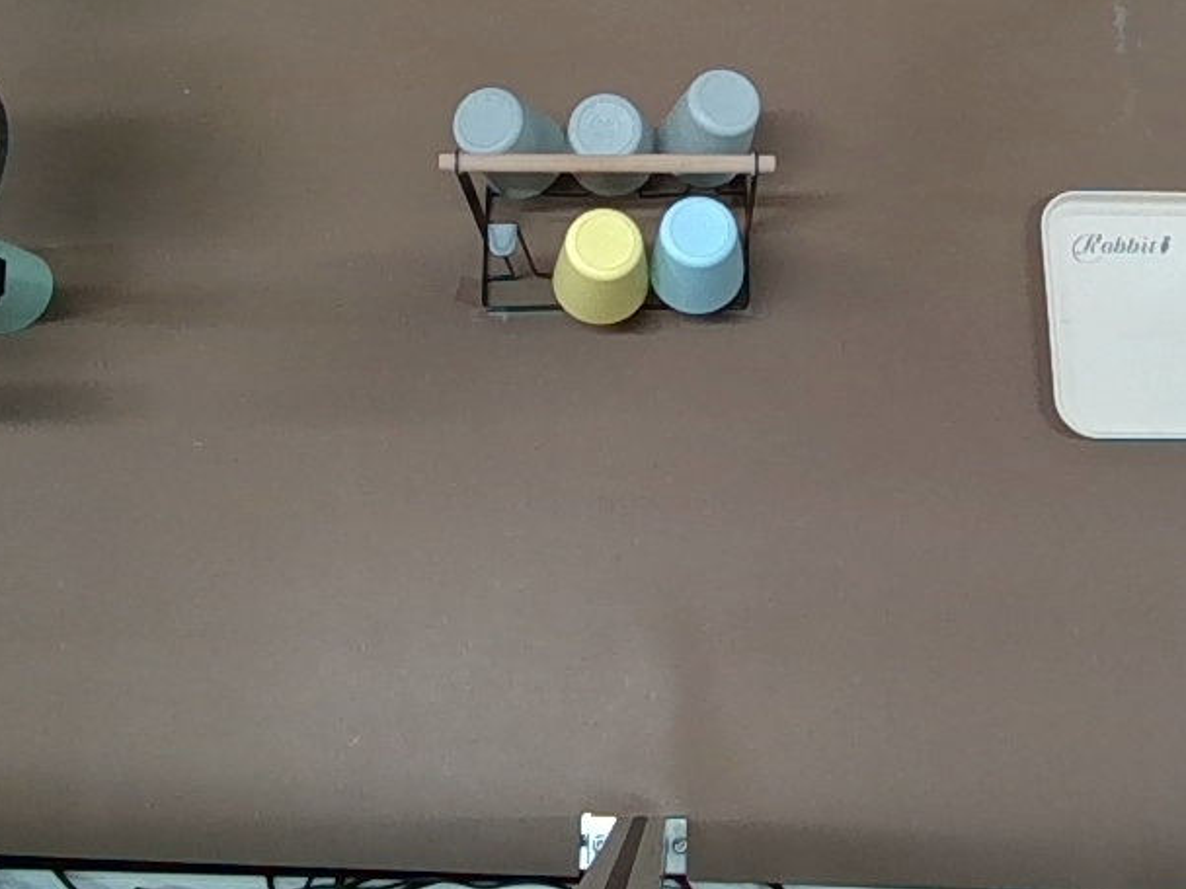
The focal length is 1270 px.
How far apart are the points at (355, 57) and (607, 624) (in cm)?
56.6
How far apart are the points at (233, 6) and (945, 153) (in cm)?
68.0
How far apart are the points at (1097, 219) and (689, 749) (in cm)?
57.1
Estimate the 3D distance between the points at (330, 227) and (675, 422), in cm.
35.4
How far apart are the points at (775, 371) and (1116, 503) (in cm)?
30.0
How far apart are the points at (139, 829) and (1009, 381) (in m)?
0.779
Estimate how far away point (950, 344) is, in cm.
109.7
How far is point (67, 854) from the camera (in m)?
0.968
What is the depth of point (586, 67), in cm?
118.5
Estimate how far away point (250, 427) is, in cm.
107.5
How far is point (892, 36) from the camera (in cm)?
119.3
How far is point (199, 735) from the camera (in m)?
0.990
